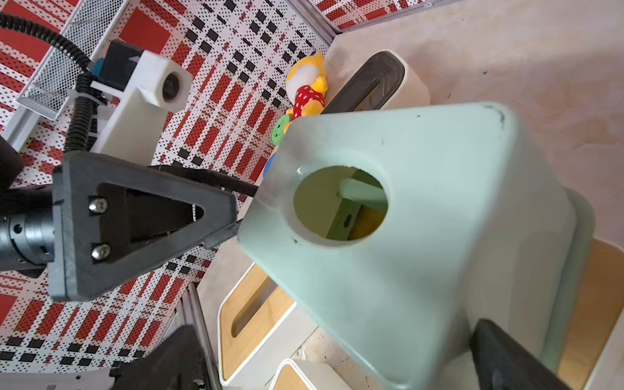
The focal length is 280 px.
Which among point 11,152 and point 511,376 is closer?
point 511,376

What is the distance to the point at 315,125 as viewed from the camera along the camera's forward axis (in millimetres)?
192

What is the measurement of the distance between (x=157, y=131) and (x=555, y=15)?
434 millimetres

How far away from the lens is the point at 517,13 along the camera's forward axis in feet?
1.123

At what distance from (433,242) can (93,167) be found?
0.158 m

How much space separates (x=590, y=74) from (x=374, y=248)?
12.21 inches

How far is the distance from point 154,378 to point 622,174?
325 mm

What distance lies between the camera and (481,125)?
107 mm

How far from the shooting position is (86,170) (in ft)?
0.465

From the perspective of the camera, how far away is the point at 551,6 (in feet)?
1.021

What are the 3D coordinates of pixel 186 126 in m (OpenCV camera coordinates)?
(-0.290, -0.150, 0.674)

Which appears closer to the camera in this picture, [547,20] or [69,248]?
[69,248]

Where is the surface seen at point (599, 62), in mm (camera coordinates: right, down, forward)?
(279, -119, 252)

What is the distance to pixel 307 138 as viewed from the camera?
0.192 metres

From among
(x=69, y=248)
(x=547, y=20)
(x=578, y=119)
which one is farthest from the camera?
(x=547, y=20)

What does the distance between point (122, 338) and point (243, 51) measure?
713 mm

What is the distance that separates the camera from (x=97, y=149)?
7.41 inches

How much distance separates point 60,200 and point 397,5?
2.148 ft

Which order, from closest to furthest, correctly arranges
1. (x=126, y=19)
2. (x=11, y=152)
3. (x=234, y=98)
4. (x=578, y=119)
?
1. (x=11, y=152)
2. (x=578, y=119)
3. (x=126, y=19)
4. (x=234, y=98)

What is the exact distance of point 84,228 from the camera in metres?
0.142

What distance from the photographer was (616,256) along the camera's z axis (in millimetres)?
128

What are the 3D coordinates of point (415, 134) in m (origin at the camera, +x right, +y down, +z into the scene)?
(0.049, -0.027, 0.128)
